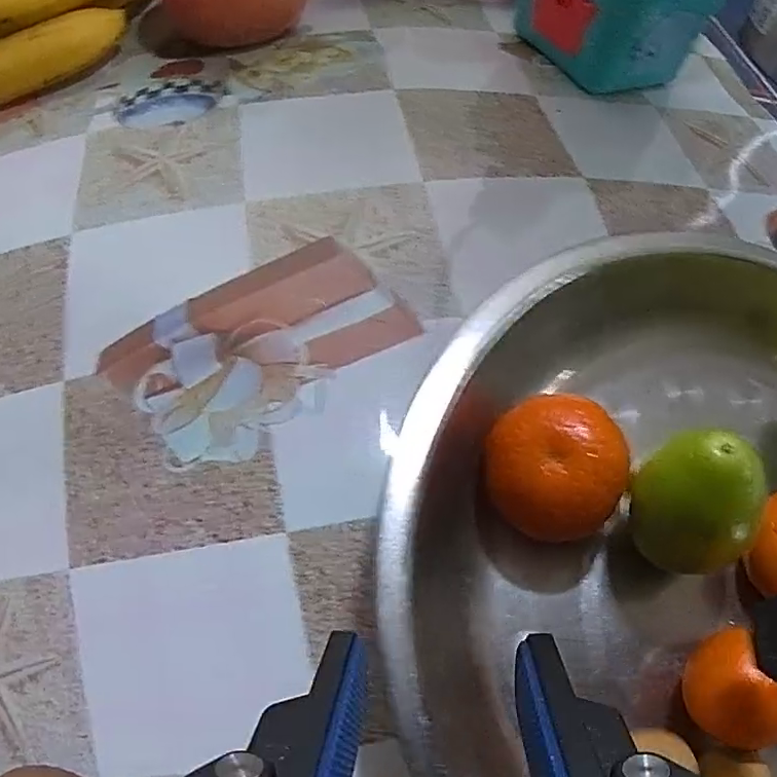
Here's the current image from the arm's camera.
Taking the bowl @ [677, 332] as the reference point, is the orange @ [557, 457] to the right or to the left in the picture?
Answer: Left.
To bring the orange @ [557, 457] over to the bowl @ [677, 332], does the robot need to move it down or up in the image?
Answer: Up.
Is the orange @ [557, 457] narrow enough for a parallel gripper with a 7 centimeters stroke? Reply YES or NO.
Answer: YES.
